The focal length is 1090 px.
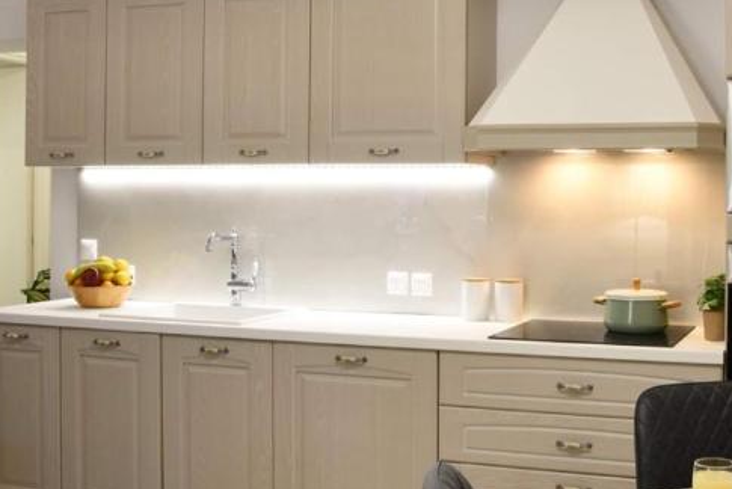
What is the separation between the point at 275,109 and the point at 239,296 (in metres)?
0.86

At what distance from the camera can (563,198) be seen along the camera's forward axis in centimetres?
398

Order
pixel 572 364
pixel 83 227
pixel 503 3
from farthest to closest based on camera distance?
pixel 83 227 → pixel 503 3 → pixel 572 364

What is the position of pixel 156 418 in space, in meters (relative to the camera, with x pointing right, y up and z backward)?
(-0.75, -0.63, -4.11)

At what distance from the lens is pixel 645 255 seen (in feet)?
12.6

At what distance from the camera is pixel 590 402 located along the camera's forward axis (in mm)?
3368

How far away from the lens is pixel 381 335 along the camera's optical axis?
3674 millimetres

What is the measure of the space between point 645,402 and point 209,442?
1.99 metres

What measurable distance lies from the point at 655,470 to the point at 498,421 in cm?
111

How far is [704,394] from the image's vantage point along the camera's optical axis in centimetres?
248

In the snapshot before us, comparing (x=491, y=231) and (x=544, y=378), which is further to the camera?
(x=491, y=231)

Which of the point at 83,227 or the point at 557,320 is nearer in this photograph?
the point at 557,320

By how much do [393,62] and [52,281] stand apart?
6.59 ft

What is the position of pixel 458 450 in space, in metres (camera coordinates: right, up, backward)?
(0.30, -0.67, -3.57)

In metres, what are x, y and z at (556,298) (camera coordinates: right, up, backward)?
(0.71, -0.20, -4.01)

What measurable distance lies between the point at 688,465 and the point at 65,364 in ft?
8.62

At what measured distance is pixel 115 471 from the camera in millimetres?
4202

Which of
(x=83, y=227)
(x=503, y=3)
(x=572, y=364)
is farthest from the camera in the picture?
(x=83, y=227)

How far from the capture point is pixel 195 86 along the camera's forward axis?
4.35 m

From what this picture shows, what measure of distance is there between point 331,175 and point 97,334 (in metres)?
1.07

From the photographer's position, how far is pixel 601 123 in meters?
3.47

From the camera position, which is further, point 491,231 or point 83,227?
point 83,227

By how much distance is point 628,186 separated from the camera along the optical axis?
3.86m
